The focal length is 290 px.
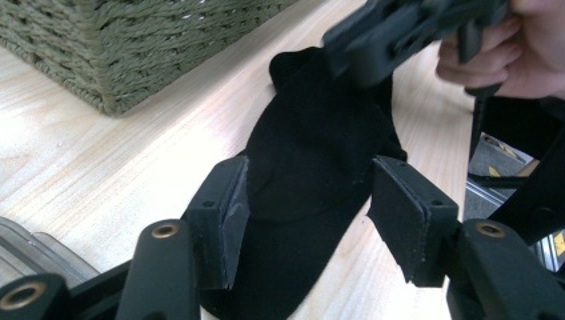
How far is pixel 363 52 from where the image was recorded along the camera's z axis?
0.133 m

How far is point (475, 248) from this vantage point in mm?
60

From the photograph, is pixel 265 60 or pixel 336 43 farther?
pixel 265 60

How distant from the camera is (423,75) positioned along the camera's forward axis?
0.319 meters

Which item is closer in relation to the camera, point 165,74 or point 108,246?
point 108,246

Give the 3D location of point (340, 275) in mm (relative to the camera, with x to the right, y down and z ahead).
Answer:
(31, 63, 158)

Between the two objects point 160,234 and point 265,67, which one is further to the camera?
point 265,67

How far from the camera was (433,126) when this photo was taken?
0.268 meters

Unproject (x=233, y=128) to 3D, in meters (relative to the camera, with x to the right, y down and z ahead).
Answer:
(-0.033, -0.021, 0.197)

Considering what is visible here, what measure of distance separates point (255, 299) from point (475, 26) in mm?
170

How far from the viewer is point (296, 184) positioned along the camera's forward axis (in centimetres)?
17.9

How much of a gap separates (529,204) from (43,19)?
502mm

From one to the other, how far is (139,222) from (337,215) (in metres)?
0.110

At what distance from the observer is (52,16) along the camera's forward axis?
138mm

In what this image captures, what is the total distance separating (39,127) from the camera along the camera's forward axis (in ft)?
0.517

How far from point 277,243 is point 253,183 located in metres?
0.038

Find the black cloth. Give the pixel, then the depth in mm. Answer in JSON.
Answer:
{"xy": [313, 154], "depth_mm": 195}

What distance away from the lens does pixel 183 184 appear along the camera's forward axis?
16.2 cm
